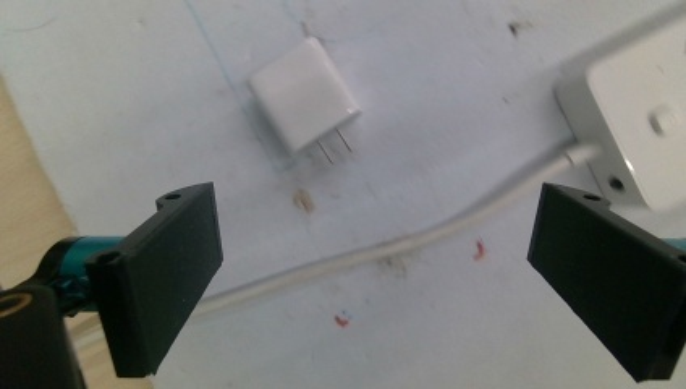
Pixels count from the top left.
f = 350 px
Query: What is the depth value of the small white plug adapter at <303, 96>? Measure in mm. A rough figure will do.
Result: 191 mm
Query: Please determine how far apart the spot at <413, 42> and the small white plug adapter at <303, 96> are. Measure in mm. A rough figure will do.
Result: 79 mm
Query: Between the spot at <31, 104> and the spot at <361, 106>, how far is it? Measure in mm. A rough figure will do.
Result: 213 mm
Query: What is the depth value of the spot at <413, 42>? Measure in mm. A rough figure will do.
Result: 213 mm
